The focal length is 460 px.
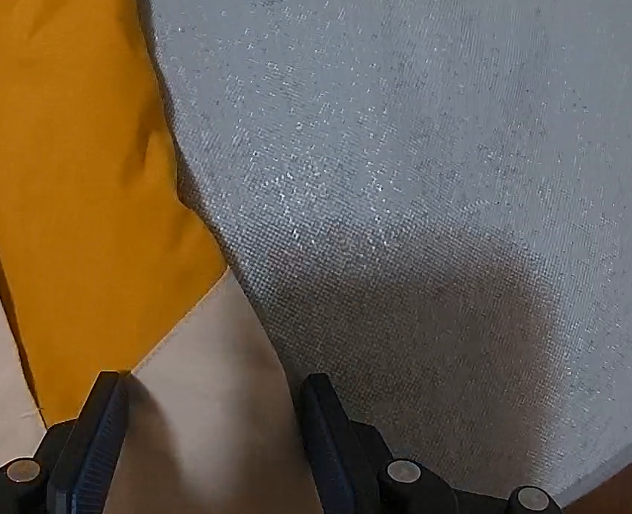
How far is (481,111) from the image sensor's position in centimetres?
14.6

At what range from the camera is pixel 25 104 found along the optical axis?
0.114m

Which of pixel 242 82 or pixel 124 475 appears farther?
pixel 242 82

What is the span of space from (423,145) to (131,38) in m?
0.097

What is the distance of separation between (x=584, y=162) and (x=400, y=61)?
0.078m

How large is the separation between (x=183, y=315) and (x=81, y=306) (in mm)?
29

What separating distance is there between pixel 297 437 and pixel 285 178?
7.2 cm

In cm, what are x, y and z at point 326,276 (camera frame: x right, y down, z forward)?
(0.3, 0.6, 13.0)

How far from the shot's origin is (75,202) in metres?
0.112

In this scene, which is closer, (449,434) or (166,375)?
(166,375)

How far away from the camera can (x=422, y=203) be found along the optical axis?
0.454 ft

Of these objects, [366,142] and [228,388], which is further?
[366,142]

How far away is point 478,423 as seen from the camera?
0.428ft

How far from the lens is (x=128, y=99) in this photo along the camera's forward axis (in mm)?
116

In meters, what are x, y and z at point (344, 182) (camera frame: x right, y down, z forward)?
(0.009, -0.022, 0.135)

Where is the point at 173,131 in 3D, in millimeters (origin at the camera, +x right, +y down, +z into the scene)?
(-42, -38, 131)

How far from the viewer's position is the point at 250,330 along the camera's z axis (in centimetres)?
11.2

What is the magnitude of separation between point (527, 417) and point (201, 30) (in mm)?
166

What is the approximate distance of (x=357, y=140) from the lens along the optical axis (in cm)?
13.8

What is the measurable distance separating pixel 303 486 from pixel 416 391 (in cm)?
4.4

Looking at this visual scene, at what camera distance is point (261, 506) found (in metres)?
0.098
